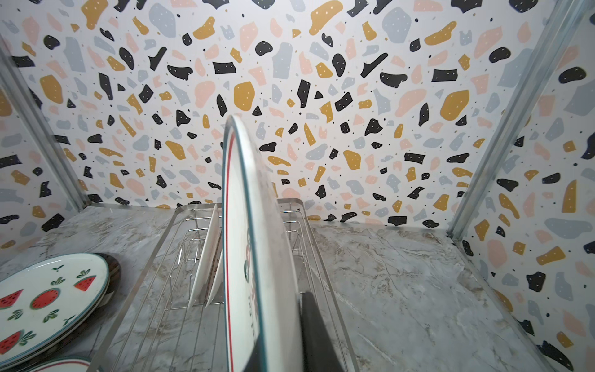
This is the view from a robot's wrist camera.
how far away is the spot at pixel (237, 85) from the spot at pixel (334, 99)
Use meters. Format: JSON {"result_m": 0.241}
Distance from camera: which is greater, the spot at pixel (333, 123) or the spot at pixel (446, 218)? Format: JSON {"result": "spot at pixel (446, 218)"}
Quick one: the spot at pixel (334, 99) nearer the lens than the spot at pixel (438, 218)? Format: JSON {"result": true}
